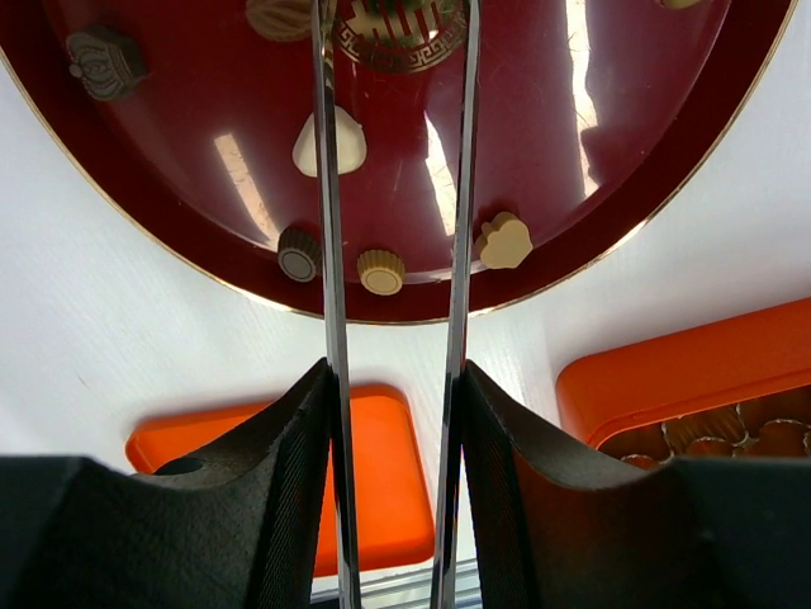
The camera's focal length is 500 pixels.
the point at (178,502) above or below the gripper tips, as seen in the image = below
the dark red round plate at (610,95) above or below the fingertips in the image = above
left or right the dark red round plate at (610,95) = right
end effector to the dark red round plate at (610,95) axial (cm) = 13.4
